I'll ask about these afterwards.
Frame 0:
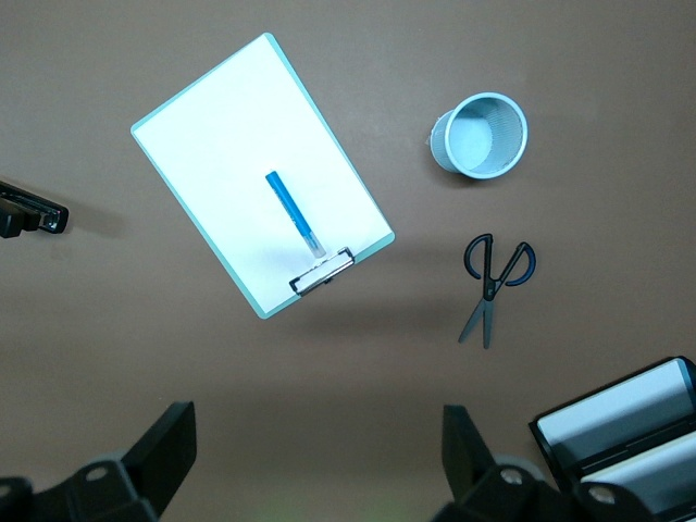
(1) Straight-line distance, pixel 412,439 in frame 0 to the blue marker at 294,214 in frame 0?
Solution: ~37.8 centimeters.
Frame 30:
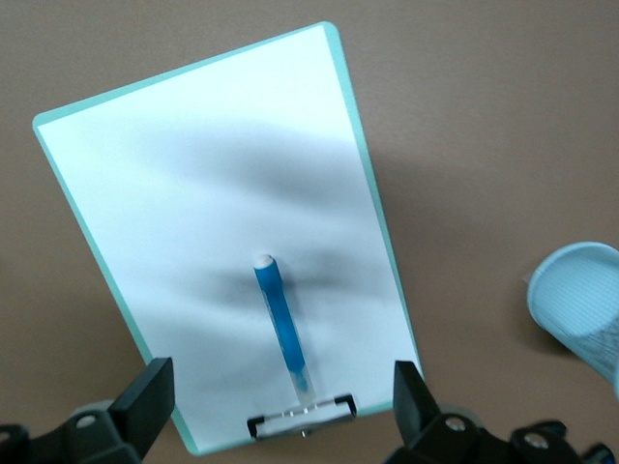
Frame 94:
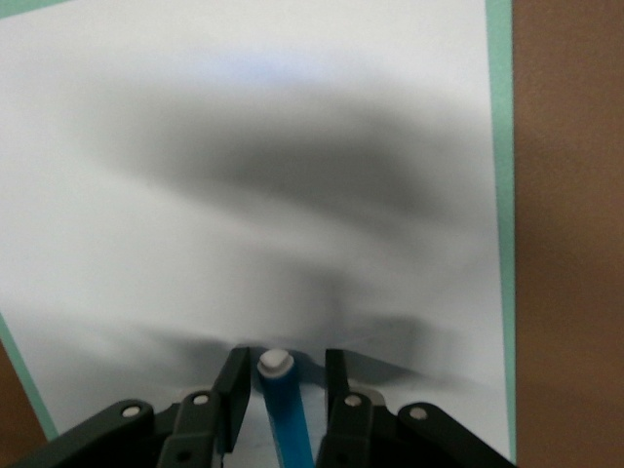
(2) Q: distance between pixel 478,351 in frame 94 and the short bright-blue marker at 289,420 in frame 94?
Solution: ~8.2 centimeters.
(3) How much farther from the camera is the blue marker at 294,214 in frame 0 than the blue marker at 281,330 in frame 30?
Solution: 25.8 centimeters.
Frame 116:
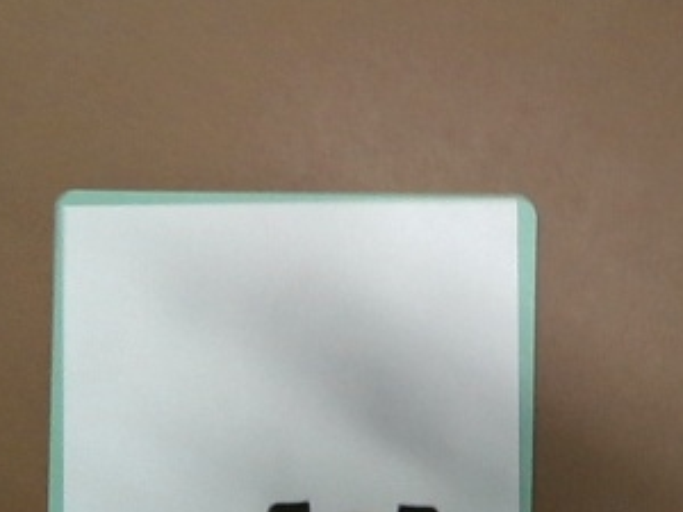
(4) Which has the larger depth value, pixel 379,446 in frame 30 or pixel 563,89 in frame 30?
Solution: Pixel 379,446 in frame 30.
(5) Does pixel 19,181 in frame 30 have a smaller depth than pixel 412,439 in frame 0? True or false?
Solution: True.
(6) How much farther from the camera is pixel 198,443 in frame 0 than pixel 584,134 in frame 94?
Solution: 50.7 centimeters.
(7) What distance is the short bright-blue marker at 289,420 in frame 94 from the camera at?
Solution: ~15.3 centimeters.
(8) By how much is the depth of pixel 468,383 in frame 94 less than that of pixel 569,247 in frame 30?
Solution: 12.8 centimeters.
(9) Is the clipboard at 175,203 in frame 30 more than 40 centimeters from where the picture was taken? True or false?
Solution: False.
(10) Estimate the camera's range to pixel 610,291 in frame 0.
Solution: ~58.4 centimeters.
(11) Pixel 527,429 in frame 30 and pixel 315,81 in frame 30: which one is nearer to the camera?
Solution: Pixel 527,429 in frame 30.
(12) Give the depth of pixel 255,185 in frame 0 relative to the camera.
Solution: ~55.8 centimeters.
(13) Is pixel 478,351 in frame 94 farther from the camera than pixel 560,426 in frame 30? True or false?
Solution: False.
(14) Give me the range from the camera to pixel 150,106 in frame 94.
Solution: ~13.4 centimeters.
